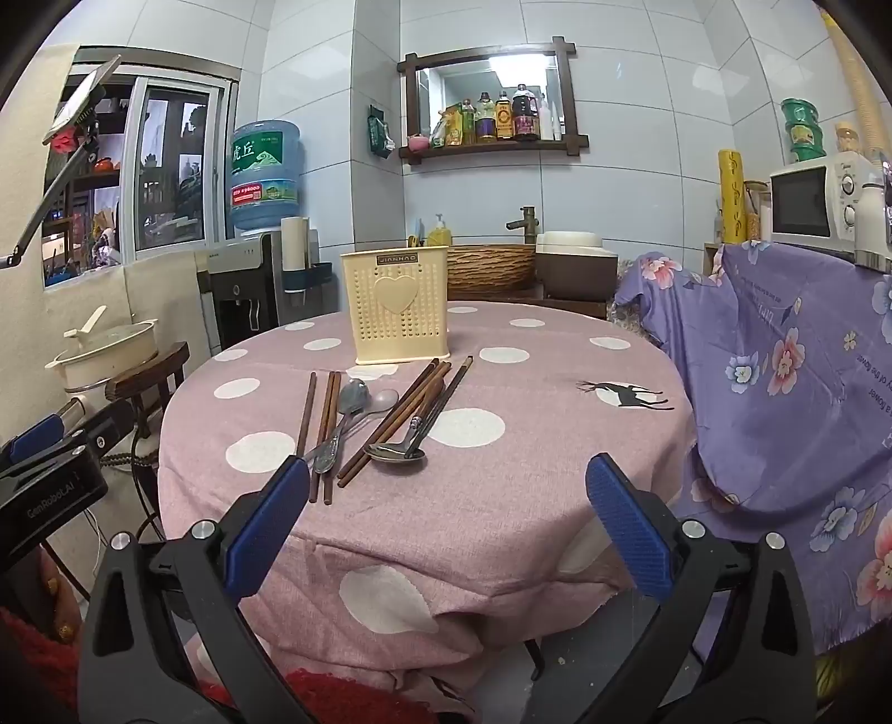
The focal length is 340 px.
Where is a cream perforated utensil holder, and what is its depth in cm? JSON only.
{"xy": [394, 287], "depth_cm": 43.6}
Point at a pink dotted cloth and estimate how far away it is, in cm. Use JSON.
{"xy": [441, 564], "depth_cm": 17.1}
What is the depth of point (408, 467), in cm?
25.1
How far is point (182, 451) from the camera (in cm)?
25.5
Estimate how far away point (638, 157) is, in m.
1.01
